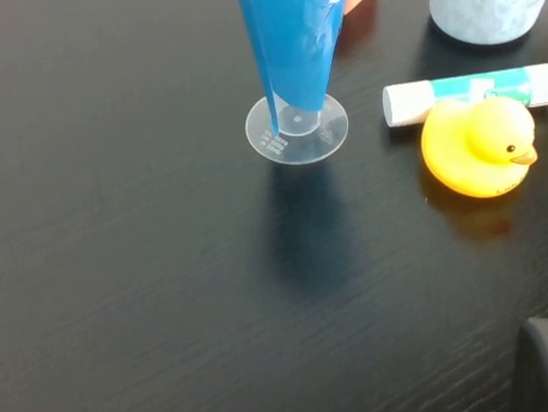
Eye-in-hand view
<question>Do you know how wide the yellow rubber duck is?
1: 0.031 meters
2: 0.019 meters
3: 0.050 meters</question>
<answer>3: 0.050 meters</answer>
<question>Give me the depth of the yellow rubber duck.
1: 0.168 meters
2: 0.327 meters</question>
<answer>2: 0.327 meters</answer>
